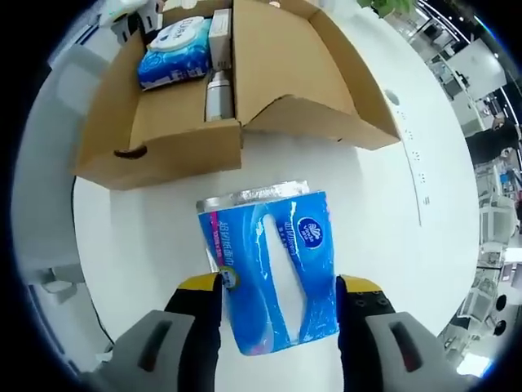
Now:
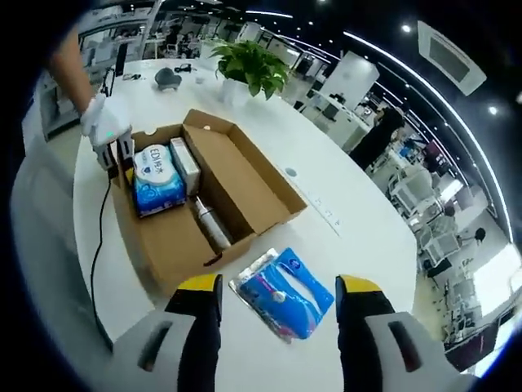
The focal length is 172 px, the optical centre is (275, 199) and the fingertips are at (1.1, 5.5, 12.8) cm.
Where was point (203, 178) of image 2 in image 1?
[232, 45]
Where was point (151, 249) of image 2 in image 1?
[136, 125]
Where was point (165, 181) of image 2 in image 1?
[175, 46]
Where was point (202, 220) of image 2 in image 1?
[207, 95]
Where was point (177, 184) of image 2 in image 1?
[190, 50]
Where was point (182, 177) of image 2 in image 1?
[208, 45]
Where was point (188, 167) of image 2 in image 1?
[215, 30]
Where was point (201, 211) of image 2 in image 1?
[210, 84]
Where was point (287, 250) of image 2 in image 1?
[318, 195]
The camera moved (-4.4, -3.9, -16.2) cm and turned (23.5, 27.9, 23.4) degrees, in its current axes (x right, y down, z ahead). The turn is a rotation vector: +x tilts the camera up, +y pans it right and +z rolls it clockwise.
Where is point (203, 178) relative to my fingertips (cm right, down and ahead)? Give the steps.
Match in image 1: (232, 45)
Lens distortion: too large to triangulate
Depth ≈ 29.2 cm
Right of the camera ≈ -13.0 cm
Down from the camera ≈ -3.9 cm
Offset = (right, down, depth) − fingertips = (-13.0, -3.9, 29.2) − (1.1, 5.5, 12.8) = (-14.1, -9.4, 16.4) cm
Between the fingers? no
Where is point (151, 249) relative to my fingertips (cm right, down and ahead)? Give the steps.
Match in image 1: (136, 125)
Lens distortion: too large to triangulate
Depth ≈ 22.0 cm
Right of the camera ≈ -20.3 cm
Down from the camera ≈ 8.1 cm
Offset = (right, down, depth) − fingertips = (-20.3, 8.1, 22.0) − (1.1, 5.5, 12.8) = (-21.4, 2.6, 9.2) cm
Between the fingers? no
